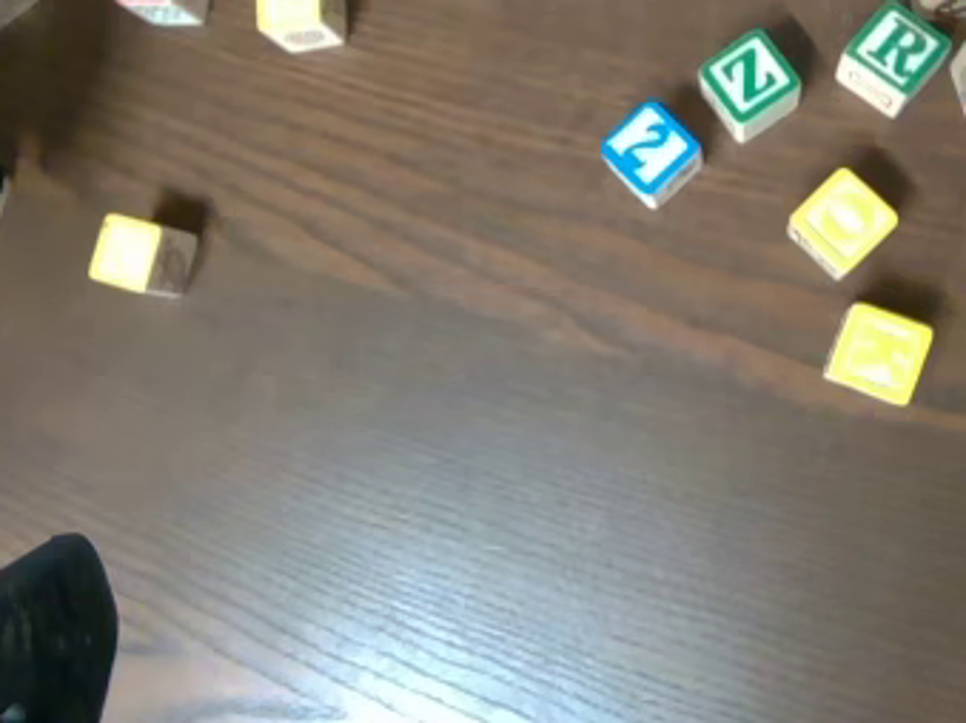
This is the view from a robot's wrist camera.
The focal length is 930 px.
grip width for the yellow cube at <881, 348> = 3 cm
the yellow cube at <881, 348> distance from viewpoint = 34 cm
